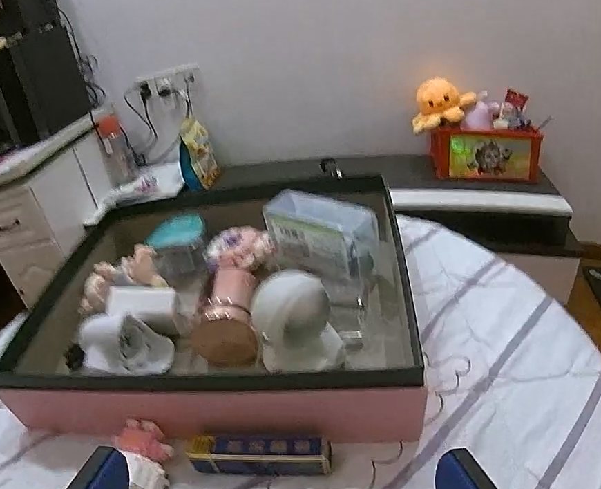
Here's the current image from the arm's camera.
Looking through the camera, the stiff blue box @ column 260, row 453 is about 0.20 m away.
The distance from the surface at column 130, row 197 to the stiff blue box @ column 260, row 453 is 1.26 m.
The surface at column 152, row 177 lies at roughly 1.36 m from the camera.
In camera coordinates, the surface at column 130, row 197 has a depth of 1.31 m.
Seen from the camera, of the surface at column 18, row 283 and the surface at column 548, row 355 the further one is the surface at column 18, row 283.
